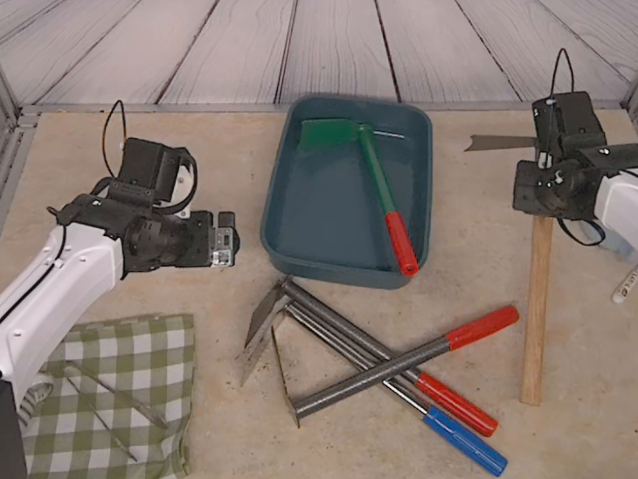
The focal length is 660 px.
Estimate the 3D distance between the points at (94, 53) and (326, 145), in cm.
44.7
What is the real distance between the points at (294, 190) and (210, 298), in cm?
23.9
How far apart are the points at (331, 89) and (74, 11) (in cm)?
47.8
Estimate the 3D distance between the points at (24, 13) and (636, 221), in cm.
96.9
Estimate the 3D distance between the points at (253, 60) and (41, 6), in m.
0.369
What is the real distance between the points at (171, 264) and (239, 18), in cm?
50.0
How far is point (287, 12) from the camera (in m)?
1.122
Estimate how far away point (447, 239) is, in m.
1.056
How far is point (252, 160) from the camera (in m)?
1.153
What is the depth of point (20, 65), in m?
1.198
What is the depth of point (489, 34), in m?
1.162
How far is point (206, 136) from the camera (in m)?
1.203
